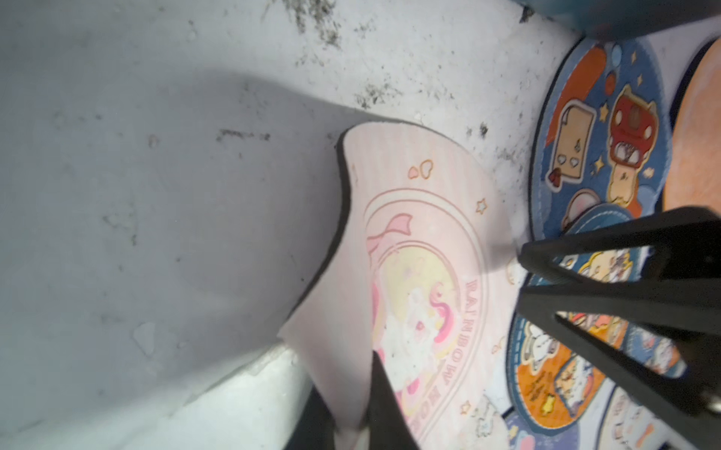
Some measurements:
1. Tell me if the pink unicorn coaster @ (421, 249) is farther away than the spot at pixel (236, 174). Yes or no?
yes
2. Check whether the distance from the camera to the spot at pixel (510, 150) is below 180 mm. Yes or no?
yes
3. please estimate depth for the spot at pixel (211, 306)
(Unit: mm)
89 mm
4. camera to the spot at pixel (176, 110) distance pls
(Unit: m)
0.077 m
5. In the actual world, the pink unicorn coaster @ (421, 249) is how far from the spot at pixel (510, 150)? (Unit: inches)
3.0 in
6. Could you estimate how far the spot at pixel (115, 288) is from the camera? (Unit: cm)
7.7 cm
